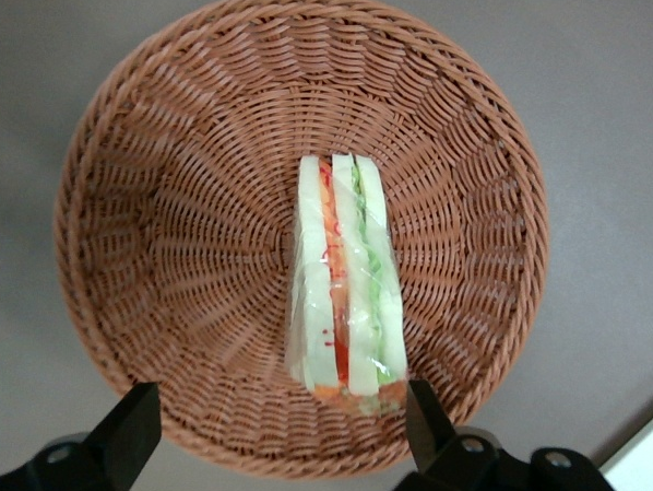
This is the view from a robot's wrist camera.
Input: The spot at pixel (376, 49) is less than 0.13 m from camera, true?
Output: no
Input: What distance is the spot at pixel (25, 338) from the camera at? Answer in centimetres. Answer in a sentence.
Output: The spot at pixel (25, 338) has a depth from the camera of 32.5 cm.
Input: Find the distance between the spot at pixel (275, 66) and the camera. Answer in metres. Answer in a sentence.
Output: The camera sees the spot at pixel (275, 66) at a depth of 0.262 m.
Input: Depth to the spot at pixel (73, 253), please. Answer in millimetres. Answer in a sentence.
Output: Seen from the camera, the spot at pixel (73, 253) lies at a depth of 251 mm.
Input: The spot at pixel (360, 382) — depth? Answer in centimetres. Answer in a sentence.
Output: The estimated depth of the spot at pixel (360, 382) from the camera is 19.0 cm.
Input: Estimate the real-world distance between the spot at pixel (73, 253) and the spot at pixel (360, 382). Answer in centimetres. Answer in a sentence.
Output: The spot at pixel (73, 253) and the spot at pixel (360, 382) are 18.5 cm apart.
